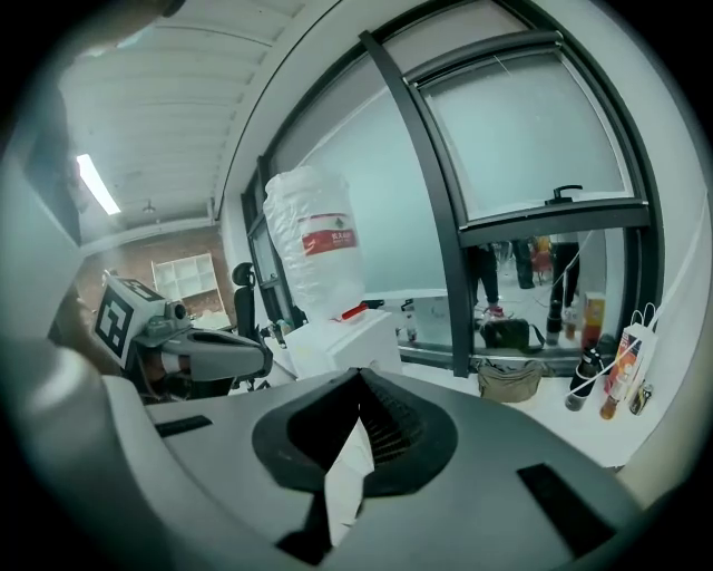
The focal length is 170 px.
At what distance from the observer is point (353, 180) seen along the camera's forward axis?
0.951 metres

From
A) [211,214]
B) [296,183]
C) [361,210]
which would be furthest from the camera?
[211,214]

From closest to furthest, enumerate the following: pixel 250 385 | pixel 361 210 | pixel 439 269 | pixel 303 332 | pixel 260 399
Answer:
pixel 260 399 → pixel 303 332 → pixel 439 269 → pixel 361 210 → pixel 250 385

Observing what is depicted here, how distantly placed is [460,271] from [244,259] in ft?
8.997

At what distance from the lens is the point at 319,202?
41.8 centimetres

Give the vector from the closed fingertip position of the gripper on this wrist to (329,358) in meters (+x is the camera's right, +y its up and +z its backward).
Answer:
(-0.066, -0.123, -0.276)

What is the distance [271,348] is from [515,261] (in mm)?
2542

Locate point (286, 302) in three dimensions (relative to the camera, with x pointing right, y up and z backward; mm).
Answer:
(-825, -197, -1814)

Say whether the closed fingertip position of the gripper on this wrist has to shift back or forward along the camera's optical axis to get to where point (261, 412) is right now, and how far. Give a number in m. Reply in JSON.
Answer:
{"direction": "back", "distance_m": 0.055}

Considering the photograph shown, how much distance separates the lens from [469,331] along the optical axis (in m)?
0.677

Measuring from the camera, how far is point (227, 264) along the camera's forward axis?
2.720 meters

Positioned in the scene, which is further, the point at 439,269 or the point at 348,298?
the point at 439,269

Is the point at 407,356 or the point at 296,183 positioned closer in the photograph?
the point at 296,183

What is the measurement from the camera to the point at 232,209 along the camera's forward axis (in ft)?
7.069

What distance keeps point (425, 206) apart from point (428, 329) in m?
0.720

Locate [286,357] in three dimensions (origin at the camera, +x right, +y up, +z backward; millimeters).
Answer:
(-781, -775, -1646)

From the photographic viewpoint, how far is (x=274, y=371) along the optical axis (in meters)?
1.846

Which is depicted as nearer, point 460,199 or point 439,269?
point 460,199

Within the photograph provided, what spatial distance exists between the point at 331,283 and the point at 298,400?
40.3 cm

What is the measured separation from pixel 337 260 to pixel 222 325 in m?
3.422

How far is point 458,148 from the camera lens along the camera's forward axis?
0.561m

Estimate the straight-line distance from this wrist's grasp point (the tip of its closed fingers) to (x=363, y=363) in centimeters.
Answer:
38.0

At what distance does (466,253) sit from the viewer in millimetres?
652

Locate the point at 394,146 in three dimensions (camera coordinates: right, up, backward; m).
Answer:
(0.187, 0.733, -0.729)

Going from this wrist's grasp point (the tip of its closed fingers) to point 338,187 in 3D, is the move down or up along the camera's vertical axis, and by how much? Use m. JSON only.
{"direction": "up", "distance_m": 0.336}

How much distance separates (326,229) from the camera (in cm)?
43.1

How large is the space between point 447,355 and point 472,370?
17.4cm
